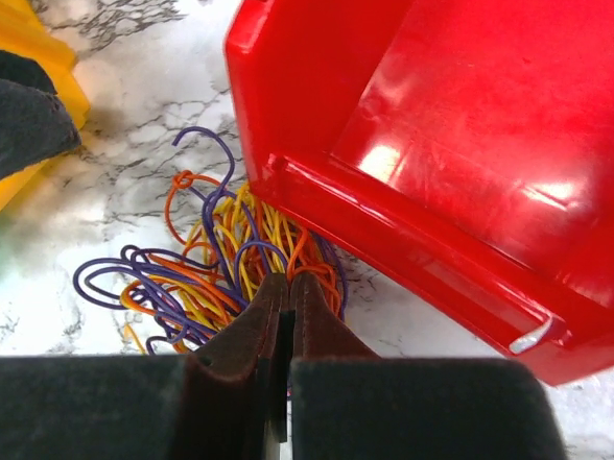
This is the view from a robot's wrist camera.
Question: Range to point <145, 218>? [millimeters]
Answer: 214 millimeters.

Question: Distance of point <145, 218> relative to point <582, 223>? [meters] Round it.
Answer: 0.19 meters.

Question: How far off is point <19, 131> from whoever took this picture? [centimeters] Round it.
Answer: 9 centimeters.

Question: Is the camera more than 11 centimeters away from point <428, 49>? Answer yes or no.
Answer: Yes.

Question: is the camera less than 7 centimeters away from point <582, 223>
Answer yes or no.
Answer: No.

